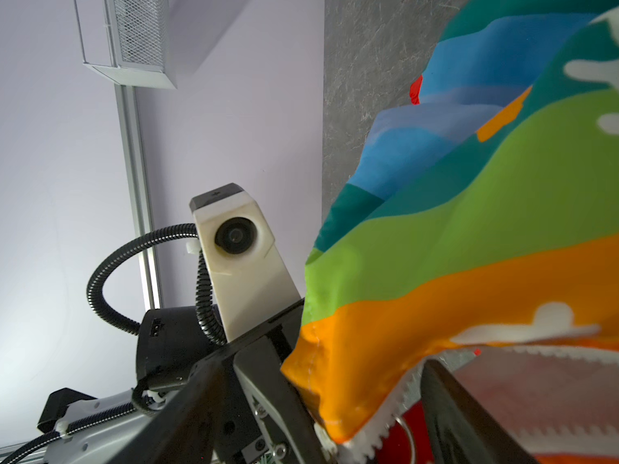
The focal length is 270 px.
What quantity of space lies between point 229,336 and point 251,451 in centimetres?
5.5

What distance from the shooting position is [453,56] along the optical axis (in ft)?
0.601

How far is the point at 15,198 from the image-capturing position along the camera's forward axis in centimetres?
54.3

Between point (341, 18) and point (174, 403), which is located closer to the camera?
point (174, 403)

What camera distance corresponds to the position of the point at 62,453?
0.975 feet

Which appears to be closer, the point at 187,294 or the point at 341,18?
the point at 341,18

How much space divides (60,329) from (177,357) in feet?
2.015

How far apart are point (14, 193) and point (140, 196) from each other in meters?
0.215

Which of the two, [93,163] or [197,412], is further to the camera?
[93,163]

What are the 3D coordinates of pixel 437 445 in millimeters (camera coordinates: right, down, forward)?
(31, 48, 66)

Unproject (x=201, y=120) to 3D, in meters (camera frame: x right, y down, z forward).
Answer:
(-0.224, -0.220, 0.574)

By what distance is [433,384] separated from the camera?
77 mm

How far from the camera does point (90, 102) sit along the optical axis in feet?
1.715

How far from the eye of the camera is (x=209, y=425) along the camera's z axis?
7.4 centimetres

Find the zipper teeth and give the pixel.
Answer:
[375,431]

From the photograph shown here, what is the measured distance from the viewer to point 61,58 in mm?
497

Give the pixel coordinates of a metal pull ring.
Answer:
(405, 438)

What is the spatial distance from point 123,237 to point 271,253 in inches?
22.75

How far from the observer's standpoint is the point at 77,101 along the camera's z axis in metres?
0.519
